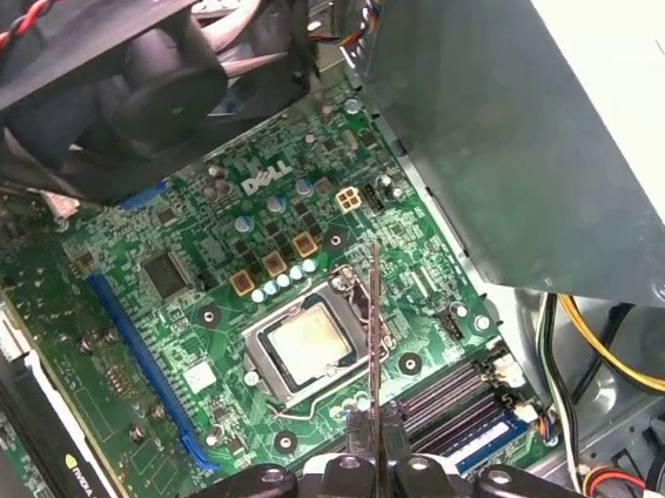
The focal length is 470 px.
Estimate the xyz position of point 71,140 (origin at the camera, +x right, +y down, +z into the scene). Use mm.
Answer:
(-78, -32, 140)

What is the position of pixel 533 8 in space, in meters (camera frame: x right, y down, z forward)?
(0.046, -0.055, 0.104)

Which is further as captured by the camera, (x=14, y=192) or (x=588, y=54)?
(x=14, y=192)

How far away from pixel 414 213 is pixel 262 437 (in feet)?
0.458

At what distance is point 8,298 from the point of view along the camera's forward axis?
6.51 inches

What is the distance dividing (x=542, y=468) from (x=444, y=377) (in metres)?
0.079

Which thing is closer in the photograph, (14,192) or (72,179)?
(72,179)

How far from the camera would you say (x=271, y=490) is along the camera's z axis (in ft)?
0.307

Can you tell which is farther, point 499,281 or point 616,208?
point 499,281

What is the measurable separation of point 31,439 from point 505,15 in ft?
0.860

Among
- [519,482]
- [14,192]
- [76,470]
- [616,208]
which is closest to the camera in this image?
[519,482]

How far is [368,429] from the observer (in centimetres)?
13.6

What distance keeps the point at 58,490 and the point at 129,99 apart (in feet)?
0.646

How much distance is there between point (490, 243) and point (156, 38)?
159 millimetres

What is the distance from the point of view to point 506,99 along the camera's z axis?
0.443 ft

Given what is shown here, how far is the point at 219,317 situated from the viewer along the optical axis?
239 mm

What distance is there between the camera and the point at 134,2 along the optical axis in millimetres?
98

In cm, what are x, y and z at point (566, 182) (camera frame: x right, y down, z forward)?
(6.7, -1.9, 13.0)

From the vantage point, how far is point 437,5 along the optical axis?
5.58 inches

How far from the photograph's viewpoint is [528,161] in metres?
0.144

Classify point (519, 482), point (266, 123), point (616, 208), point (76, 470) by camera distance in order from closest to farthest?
point (519, 482), point (616, 208), point (76, 470), point (266, 123)

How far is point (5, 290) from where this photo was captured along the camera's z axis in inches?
6.54

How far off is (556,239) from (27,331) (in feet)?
0.609
